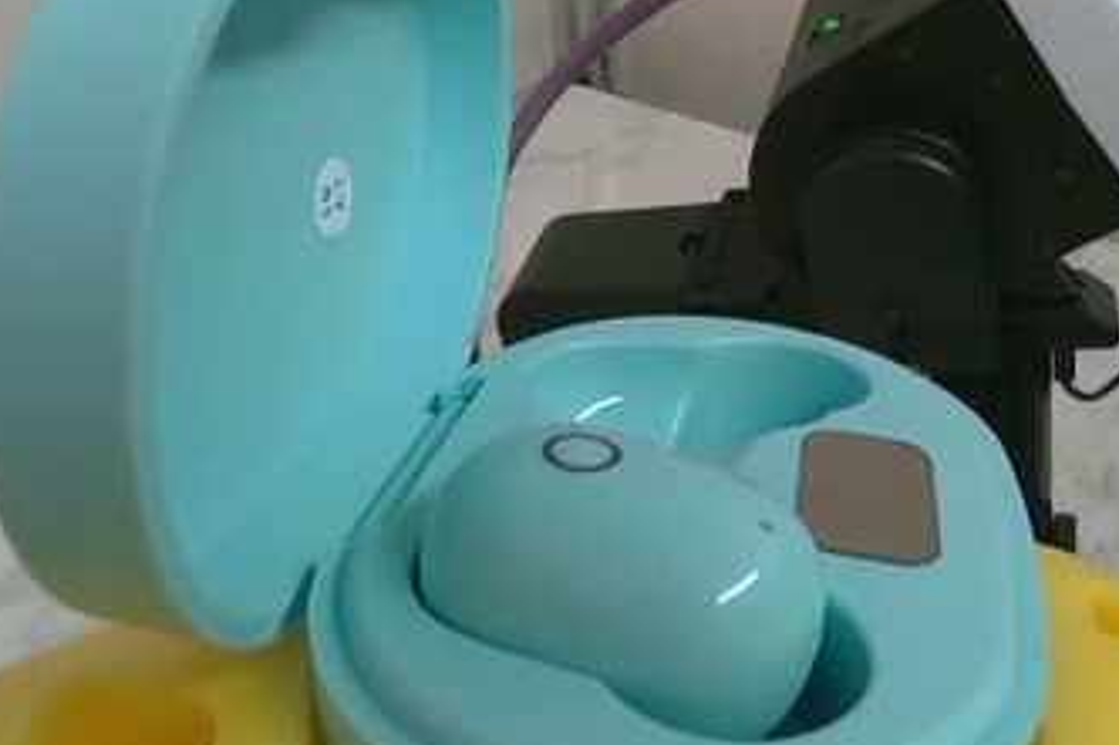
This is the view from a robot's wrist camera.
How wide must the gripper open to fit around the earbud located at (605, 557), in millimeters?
12mm
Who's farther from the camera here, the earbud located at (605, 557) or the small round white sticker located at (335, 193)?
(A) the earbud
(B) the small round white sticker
B
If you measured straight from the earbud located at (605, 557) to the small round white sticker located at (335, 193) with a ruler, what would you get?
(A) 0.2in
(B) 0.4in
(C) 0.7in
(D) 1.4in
D
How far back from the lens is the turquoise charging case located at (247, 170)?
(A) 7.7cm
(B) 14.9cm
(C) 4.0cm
A
